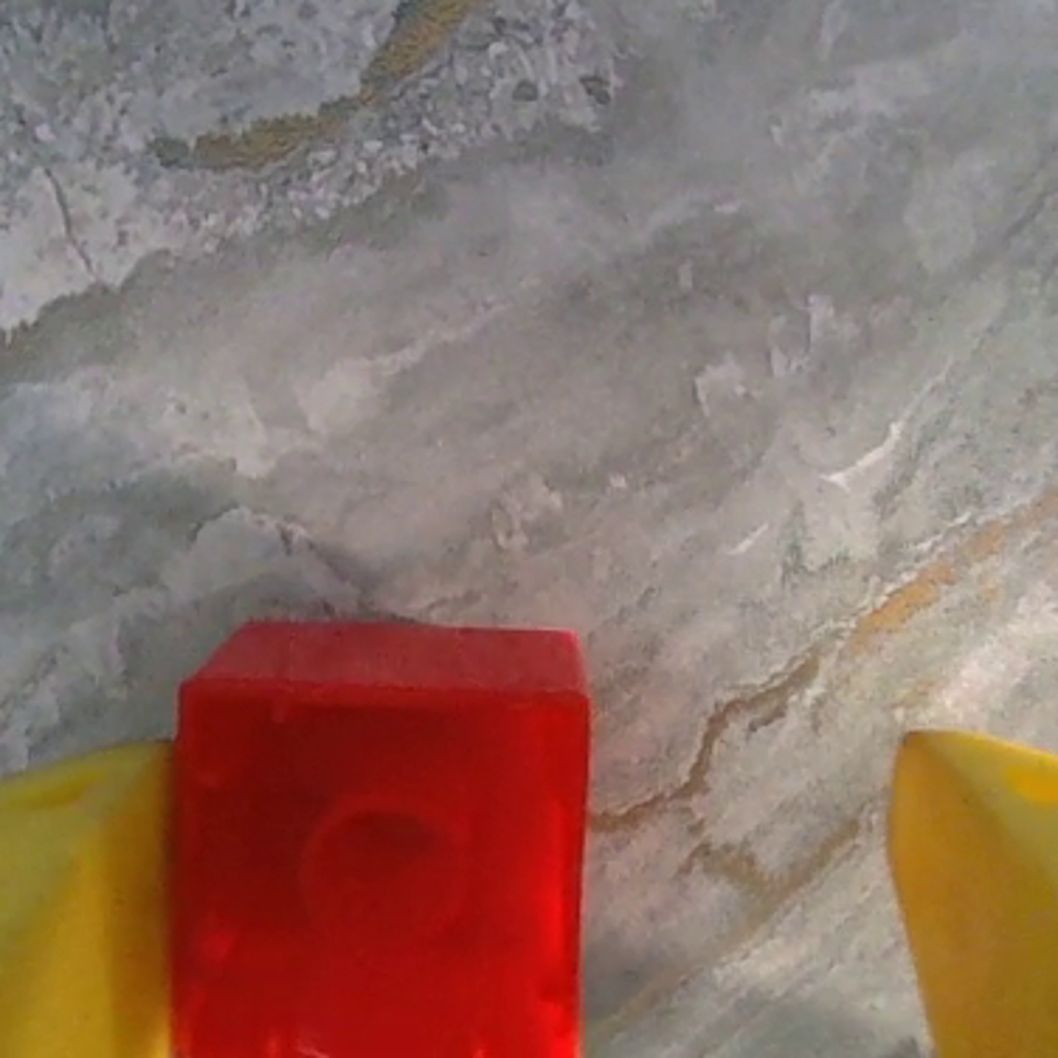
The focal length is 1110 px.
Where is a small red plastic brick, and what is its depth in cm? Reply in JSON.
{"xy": [378, 775], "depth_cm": 8.6}
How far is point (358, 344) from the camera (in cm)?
10.7
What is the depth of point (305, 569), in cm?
10.8
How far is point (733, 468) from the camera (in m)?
0.107
